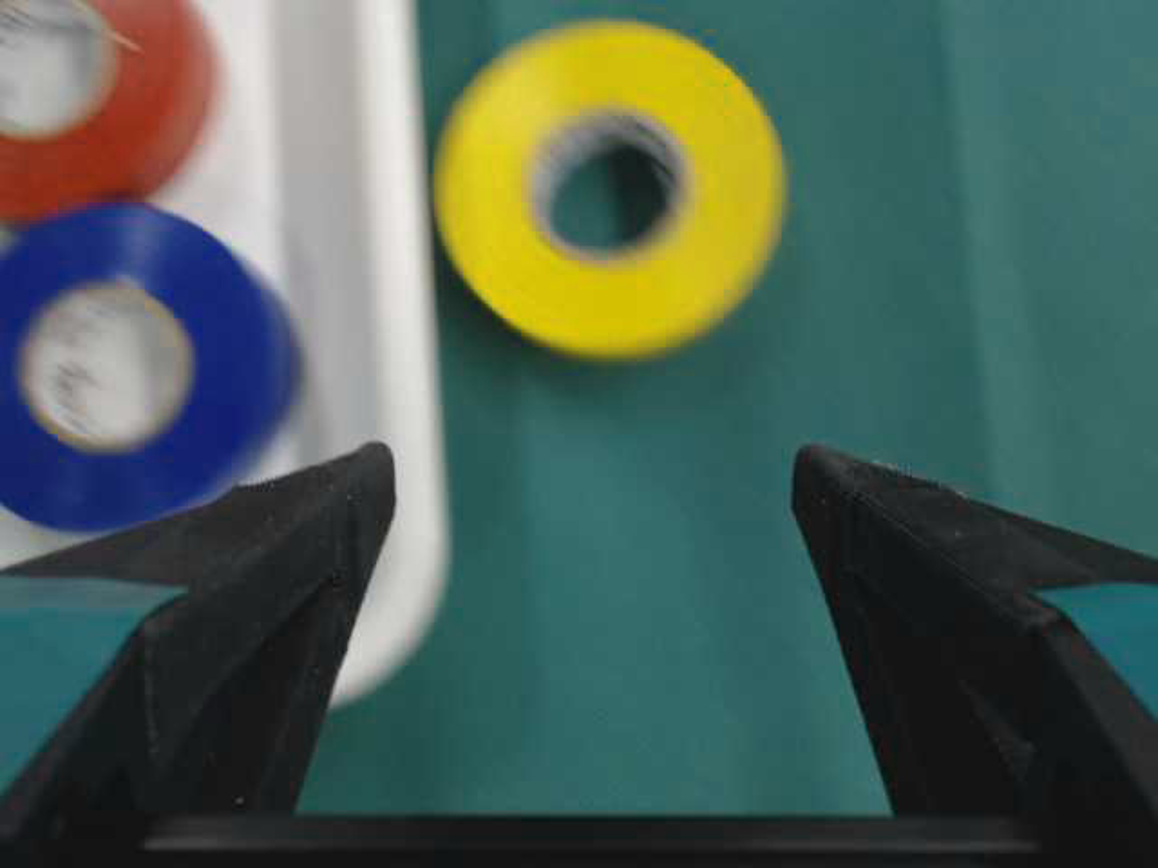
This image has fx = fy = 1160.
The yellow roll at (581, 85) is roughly 7.5 cm across.
